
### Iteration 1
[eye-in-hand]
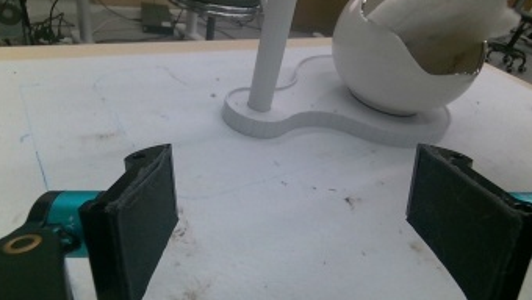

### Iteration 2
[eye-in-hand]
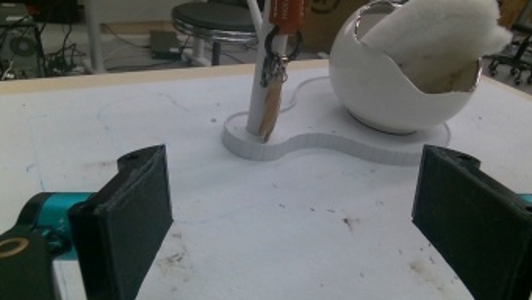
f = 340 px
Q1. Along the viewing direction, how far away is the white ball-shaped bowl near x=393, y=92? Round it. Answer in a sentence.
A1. From the viewpoint of this photo, the white ball-shaped bowl near x=393, y=92 is 0.28 m away.

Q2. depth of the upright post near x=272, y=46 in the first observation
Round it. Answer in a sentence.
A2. The distance between the lens and the upright post near x=272, y=46 in the first observation is 0.26 m.

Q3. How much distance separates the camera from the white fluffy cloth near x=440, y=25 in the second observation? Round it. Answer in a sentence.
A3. The camera is separated from the white fluffy cloth near x=440, y=25 in the second observation by 0.26 m.

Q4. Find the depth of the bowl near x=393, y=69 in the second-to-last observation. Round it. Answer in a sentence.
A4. The bowl near x=393, y=69 in the second-to-last observation sits 0.28 m from the camera.

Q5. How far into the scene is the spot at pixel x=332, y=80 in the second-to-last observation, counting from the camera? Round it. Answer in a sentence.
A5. The image puts the spot at pixel x=332, y=80 in the second-to-last observation at a depth of 0.37 m.

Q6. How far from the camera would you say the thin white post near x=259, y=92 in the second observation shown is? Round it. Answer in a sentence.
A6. The distance from the camera to the thin white post near x=259, y=92 in the second observation shown is 0.27 m.

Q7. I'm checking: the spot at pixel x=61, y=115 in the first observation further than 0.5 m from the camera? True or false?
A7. false

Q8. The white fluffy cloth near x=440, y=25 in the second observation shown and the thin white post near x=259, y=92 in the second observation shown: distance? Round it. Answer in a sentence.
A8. Taking depth into account, the white fluffy cloth near x=440, y=25 in the second observation shown and the thin white post near x=259, y=92 in the second observation shown are 0.15 m apart.

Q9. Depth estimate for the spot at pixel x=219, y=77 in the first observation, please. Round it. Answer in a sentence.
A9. Along the camera's viewing axis, the spot at pixel x=219, y=77 in the first observation is 0.35 m out.

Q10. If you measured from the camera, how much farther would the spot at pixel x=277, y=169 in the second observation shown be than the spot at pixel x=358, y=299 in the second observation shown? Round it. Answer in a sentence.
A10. The front-to-back separation from the spot at pixel x=358, y=299 in the second observation shown back to the spot at pixel x=277, y=169 in the second observation shown is 0.09 m.

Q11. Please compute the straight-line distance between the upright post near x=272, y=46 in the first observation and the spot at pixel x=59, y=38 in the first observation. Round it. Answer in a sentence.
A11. The Euclidean distance from the upright post near x=272, y=46 in the first observation to the spot at pixel x=59, y=38 in the first observation measures 1.86 m.

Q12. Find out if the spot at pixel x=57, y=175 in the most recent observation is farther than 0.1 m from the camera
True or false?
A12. true

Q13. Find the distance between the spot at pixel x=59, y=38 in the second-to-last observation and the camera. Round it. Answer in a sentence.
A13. The spot at pixel x=59, y=38 in the second-to-last observation lies at roughly 1.72 m from the camera.

